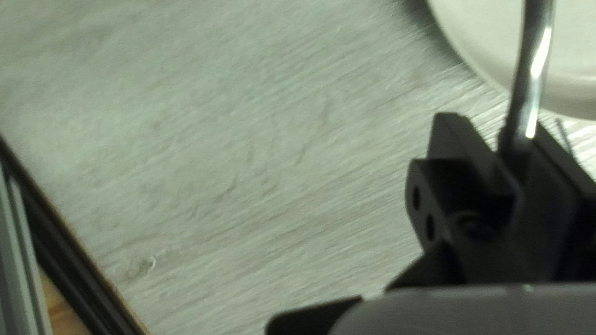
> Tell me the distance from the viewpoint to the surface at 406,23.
roughly 13.3 inches
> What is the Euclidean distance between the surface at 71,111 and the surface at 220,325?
roughly 6.7 inches
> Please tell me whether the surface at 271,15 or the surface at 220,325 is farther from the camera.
the surface at 220,325
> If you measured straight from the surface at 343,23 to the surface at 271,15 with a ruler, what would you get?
roughly 1.6 inches
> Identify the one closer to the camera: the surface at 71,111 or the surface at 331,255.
the surface at 71,111
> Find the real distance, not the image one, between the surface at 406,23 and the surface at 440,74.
roughly 1.5 inches
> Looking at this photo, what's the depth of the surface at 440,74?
roughly 13.8 inches
